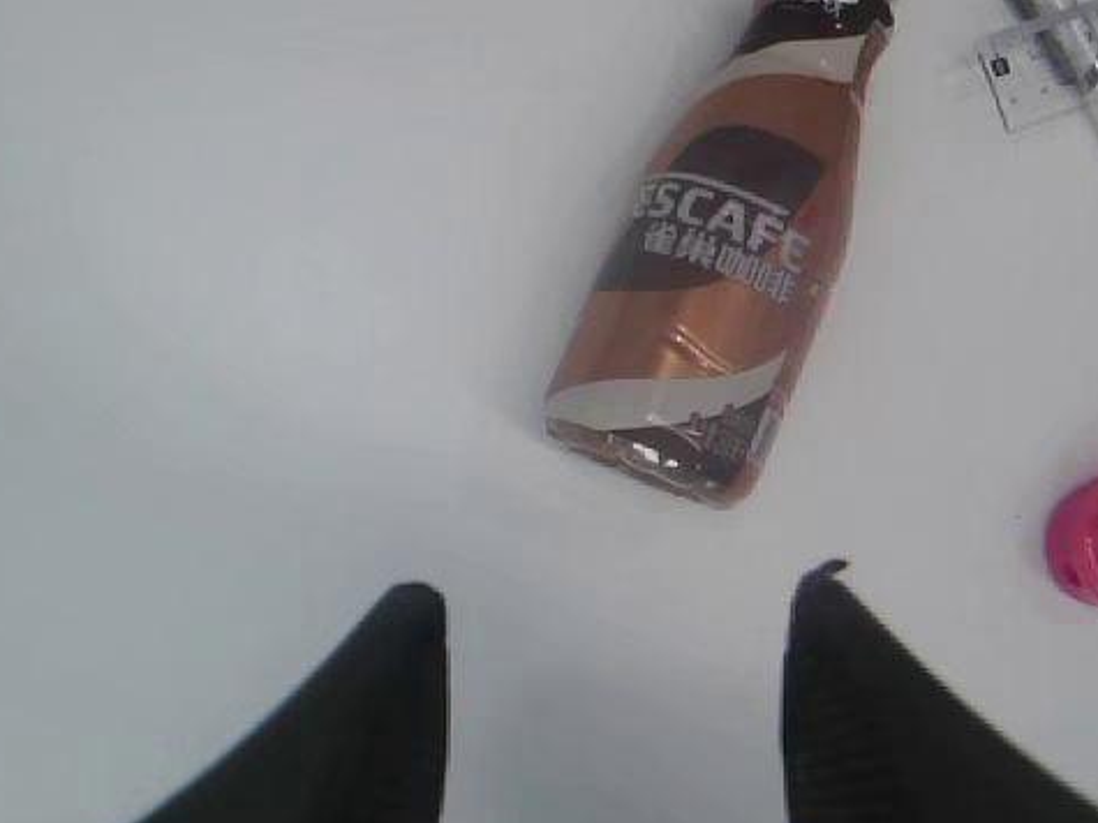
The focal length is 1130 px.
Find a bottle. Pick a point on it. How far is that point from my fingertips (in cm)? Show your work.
Where the fingertips would meet: pixel (619, 663), depth ≈ 12.0 cm
Bottle: pixel (685, 354), depth ≈ 26.3 cm
Forward = object depth - fingertip depth = 26.3 - 12.0 = 14.3 cm
Right of the fingertips ≈ 1.8 cm
Down from the fingertips ≈ -3.4 cm
Straight-line distance = sqrt(forward^2 + right^2 + down^2) = sqrt(14.3^2 + 1.8^2 + (-3.4)^2) = 14.8 cm
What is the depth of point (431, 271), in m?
0.313
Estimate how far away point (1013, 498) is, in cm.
33.4
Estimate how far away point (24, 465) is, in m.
0.294
